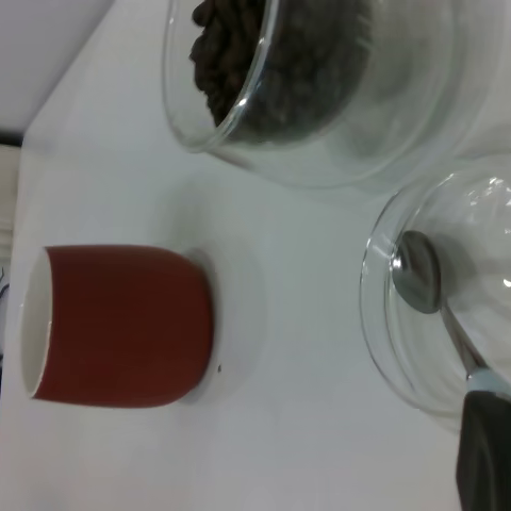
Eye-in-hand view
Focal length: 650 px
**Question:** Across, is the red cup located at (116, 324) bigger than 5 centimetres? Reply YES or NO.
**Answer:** YES

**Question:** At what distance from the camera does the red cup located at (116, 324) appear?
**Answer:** Roughly 32.4 centimetres from the viewpoint.

